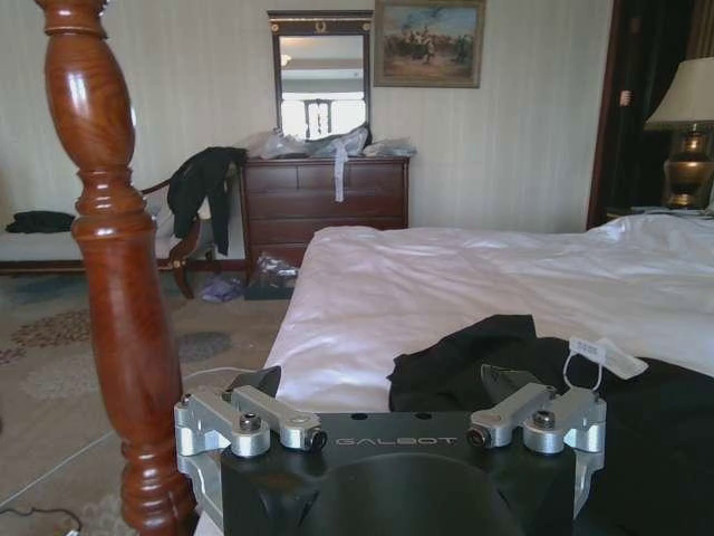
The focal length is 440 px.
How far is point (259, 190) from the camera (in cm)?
302.3
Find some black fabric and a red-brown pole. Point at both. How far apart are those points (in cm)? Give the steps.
Black fabric: pixel (199, 179), depth ≈ 264.2 cm
Red-brown pole: pixel (87, 95), depth ≈ 45.2 cm
Offset across the image ≈ 78.8 cm
Depth offset = 264.2 - 45.2 = 219.0 cm
Straight-line distance = sqrt(offset across the image^2 + depth offset^2) = sqrt(78.8^2 + 219.0^2) = 232.7 cm
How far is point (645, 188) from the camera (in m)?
3.441
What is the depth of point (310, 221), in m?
3.078
